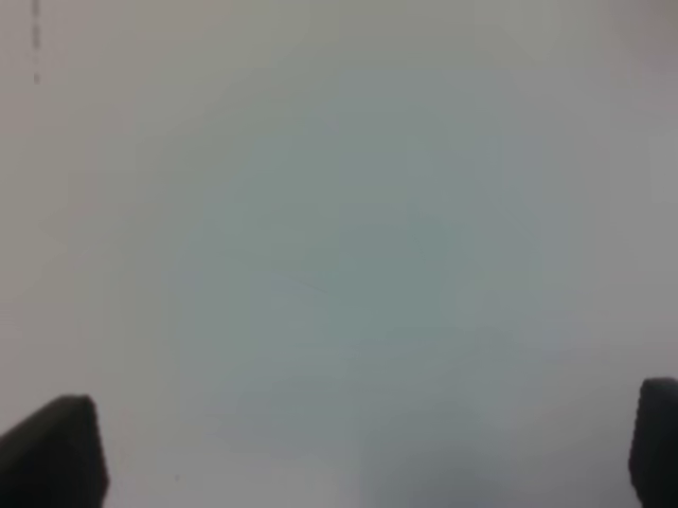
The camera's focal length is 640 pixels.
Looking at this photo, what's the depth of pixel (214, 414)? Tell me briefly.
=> Looks like 353 millimeters.
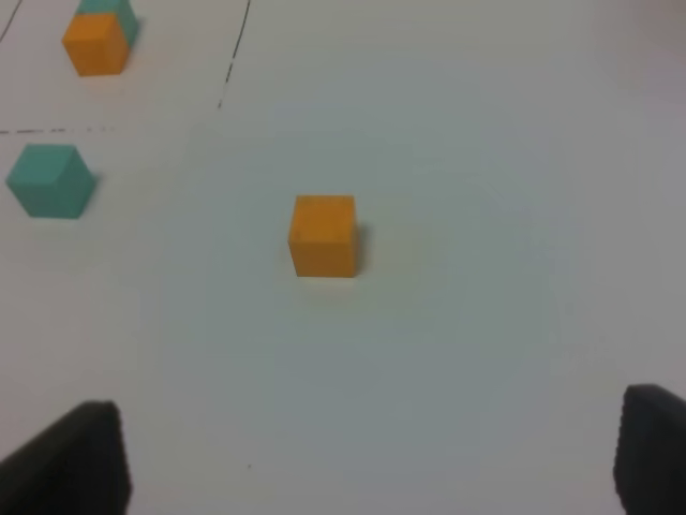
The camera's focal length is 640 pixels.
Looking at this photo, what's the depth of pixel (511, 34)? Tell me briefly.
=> Looks like 596 millimeters.
